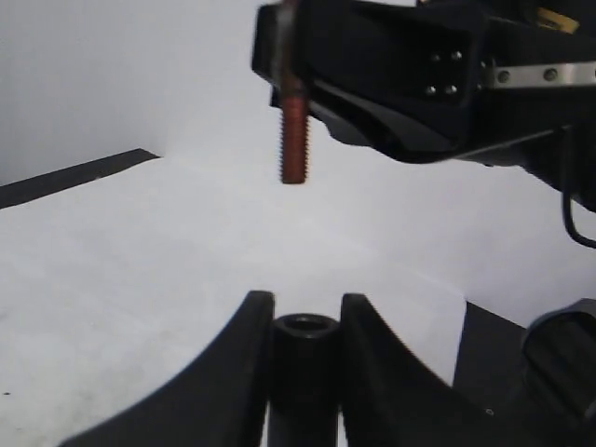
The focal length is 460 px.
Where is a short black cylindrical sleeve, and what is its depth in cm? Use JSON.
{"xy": [304, 373], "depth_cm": 10.2}
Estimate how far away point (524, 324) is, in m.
0.70
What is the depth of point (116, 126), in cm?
87.8
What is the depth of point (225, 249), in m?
0.65
